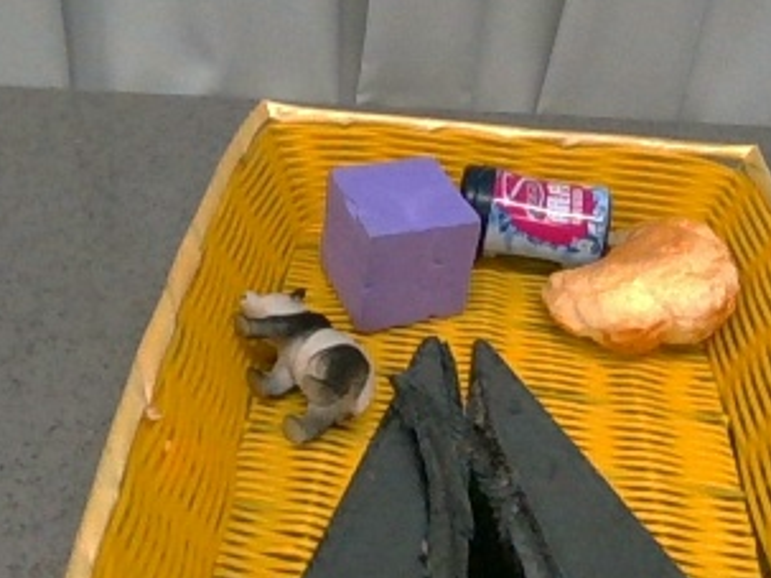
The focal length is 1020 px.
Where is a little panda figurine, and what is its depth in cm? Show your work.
Position in the image: (324, 360)
Endpoints: (255, 388), (334, 332)
Size in pixels = √((334 − 255)² + (388 − 332)²) = 97 px
Actual size ≈ 4.4 cm
Depth = focal length × actual size / size in pixels = 1020 × 4.4 / 97 = 46.3 cm
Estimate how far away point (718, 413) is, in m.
0.466
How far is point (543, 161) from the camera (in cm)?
56.1
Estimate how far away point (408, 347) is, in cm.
49.2
